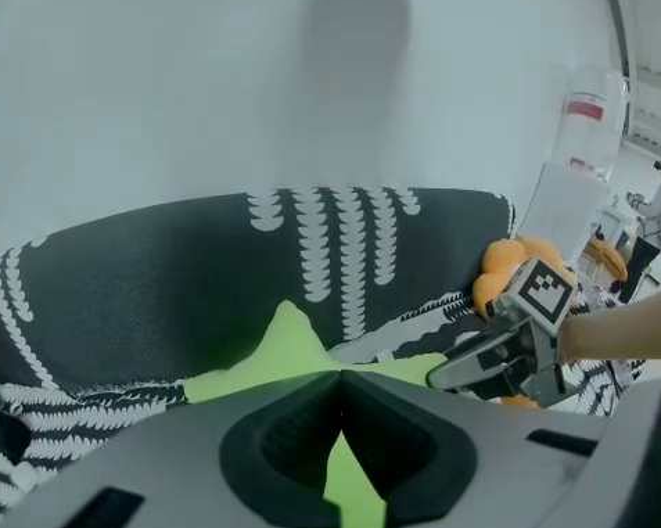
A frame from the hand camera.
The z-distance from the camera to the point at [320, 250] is 327 mm.
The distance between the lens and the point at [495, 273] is 484 mm.
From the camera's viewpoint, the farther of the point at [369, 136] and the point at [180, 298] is the point at [369, 136].
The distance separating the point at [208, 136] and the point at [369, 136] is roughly 258 mm.
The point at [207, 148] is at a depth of 255 mm.
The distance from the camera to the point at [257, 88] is 234 mm.
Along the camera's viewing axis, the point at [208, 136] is 246 mm out.
